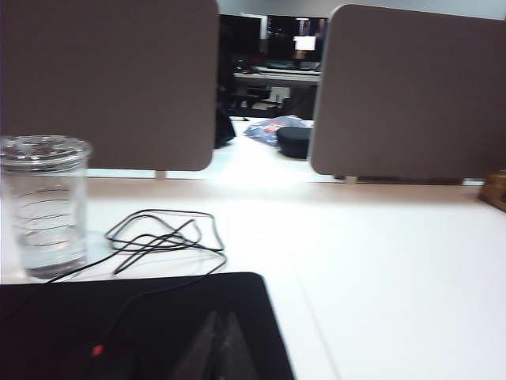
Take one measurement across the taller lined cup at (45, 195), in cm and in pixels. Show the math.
True size ≈ 15.5 cm
Opposite edges: (45, 135), (45, 279)
Apparent size = 279 − 135 = 144 px
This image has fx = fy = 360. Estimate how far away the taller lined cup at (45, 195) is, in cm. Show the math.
Distance = focal length × true size / apparent size = 360 × 15.5 / 144 = 38.8 cm
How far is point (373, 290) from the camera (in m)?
0.434
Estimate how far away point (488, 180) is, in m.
0.746
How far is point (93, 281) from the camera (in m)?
0.400
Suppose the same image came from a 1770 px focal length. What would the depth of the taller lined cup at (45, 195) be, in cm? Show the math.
Distance = focal length × true size / apparent size = 1770 × 15.5 / 144 = 190.5 cm
